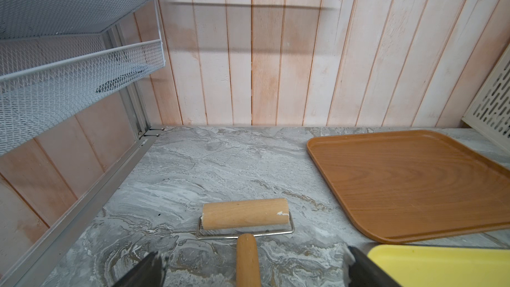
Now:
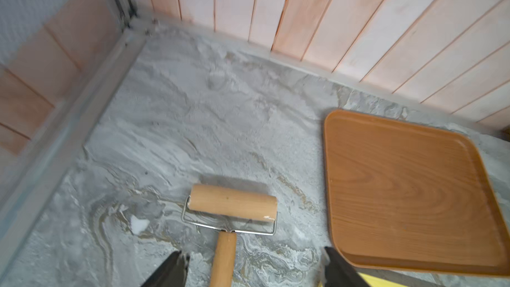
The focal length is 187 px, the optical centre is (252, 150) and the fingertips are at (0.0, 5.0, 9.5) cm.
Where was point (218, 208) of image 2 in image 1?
[231, 215]
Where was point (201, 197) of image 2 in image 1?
[213, 209]
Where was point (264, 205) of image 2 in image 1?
[275, 202]
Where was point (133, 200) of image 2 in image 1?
[147, 238]
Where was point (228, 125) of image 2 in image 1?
[229, 167]
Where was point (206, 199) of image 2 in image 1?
[217, 209]
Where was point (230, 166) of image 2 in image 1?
[236, 193]
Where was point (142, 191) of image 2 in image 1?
[155, 229]
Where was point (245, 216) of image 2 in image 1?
[258, 219]
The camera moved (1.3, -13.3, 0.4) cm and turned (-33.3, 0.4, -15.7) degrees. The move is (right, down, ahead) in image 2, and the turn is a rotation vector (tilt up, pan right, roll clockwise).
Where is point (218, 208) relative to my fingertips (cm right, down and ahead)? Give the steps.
Match in image 1: (231, 215)
Lens distortion: small
Without the rotation = (231, 215) rotated by (33.3, -0.4, 15.7) degrees = (229, 96)
Parallax in y = 96 - 208 = -112 px
Pixels from centre = 96 - 150 = -54 px
Depth = (focal length · move down - pixels from centre · move ahead) / parallax = (187 · (-13.3) - (-54) · 0.4) / (-112) = (-2487.1 - (-21.6)) / (-112) = -2465.5 / (-112) = 22.0 cm
Right of the camera ≈ -4.0 cm
Down from the camera ≈ 6.4 cm
From the fingertips = (right, down, depth) - fingertips = (-4.0, 6.4, 22.0) - (0.0, 5.0, 9.5) = (-4.0, 1.4, 12.5) cm
Between the fingers? no
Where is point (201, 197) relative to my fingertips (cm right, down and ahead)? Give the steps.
Match in image 1: (213, 209)
Lens distortion: small
Without the rotation = (213, 209) rotated by (33.3, -0.4, 15.7) degrees = (212, 85)
Parallax in y = 85 - 197 = -112 px
Pixels from centre = 85 - 150 = -65 px
Depth = (focal length · move down - pixels from centre · move ahead) / parallax = (187 · (-13.3) - (-65) · 0.4) / (-112) = (-2487.1 - (-26)) / (-112) = -2461.1 / (-112) = 22.0 cm
Right of the camera ≈ -6.0 cm
Down from the camera ≈ 5.2 cm
From the fingertips = (right, down, depth) - fingertips = (-6.0, 5.2, 22.0) - (0.0, 5.0, 9.5) = (-6.0, 0.2, 12.5) cm
Between the fingers? no
